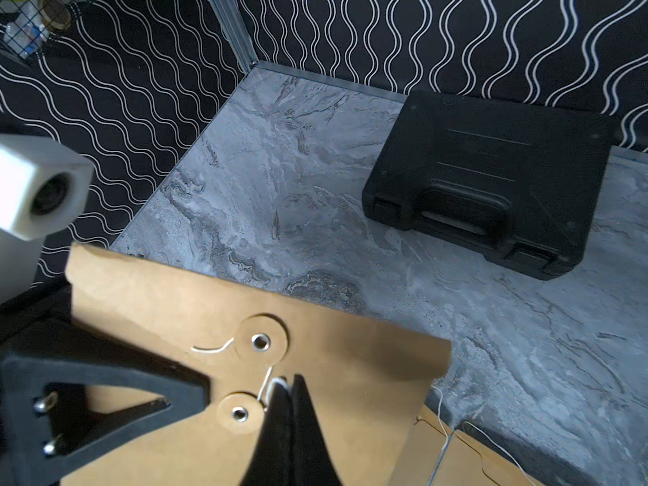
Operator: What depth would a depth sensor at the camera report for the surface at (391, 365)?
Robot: 12.8 cm
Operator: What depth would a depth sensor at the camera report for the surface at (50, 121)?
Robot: 39.6 cm
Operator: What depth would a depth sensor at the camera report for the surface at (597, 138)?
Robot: 34.4 cm
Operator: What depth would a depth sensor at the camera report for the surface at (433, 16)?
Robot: 41.2 cm
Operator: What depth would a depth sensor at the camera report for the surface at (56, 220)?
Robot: 10.2 cm
